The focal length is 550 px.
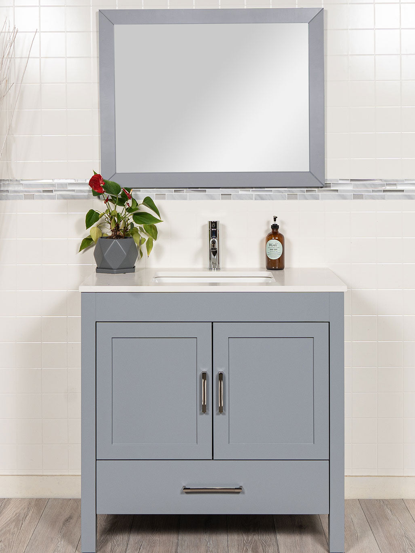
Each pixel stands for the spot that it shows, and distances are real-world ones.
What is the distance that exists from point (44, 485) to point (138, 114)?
1640 millimetres

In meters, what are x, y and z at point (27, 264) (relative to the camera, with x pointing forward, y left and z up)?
(2.36, 0.77, 0.05)

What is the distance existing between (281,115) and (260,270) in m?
0.65

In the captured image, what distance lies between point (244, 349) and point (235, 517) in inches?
30.6

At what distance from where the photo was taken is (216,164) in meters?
2.32

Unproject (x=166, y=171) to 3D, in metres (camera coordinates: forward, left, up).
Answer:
(2.32, 0.17, 0.44)

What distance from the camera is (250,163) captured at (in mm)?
2316

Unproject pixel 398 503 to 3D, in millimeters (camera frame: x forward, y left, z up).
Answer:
(2337, -806, -958)

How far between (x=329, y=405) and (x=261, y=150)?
3.51 feet

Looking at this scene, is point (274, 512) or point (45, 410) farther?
point (45, 410)

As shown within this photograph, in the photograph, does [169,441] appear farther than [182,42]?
No

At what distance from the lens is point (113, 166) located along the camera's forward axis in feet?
7.58

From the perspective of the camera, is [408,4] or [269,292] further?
[408,4]

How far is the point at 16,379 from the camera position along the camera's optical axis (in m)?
2.39

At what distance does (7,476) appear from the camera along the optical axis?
2.40 metres

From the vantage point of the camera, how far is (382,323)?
93.0 inches

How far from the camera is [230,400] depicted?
75.0 inches

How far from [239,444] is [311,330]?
1.52 feet

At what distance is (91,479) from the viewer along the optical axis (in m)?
1.91

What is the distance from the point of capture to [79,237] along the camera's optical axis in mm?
2366

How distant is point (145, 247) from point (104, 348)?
60cm
